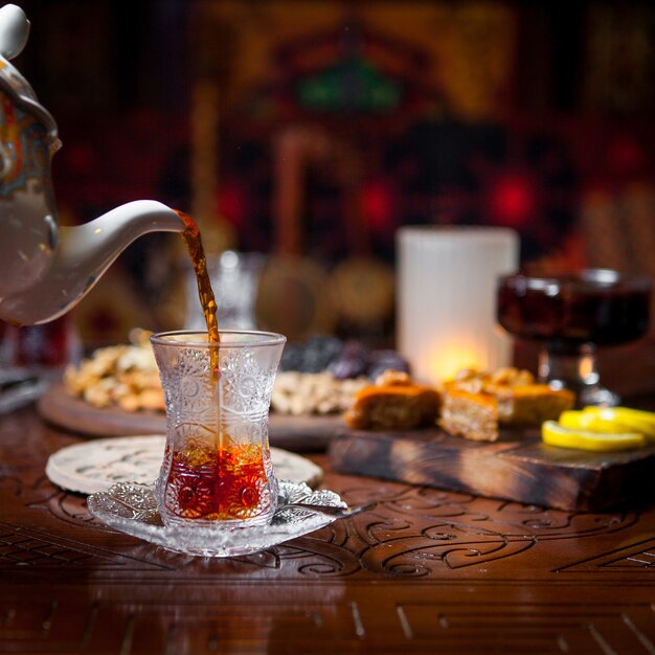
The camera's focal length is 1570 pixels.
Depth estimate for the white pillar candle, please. approx. 114.5 cm
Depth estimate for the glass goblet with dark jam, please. approx. 96.8 cm
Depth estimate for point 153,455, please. approx. 84.6 cm
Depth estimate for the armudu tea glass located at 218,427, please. approx. 71.7 cm
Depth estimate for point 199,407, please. approx. 71.6 cm
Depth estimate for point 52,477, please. approx. 81.6 cm
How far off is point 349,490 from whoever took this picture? approx. 82.7 cm
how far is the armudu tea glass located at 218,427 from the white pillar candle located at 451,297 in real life approx. 45.6 cm
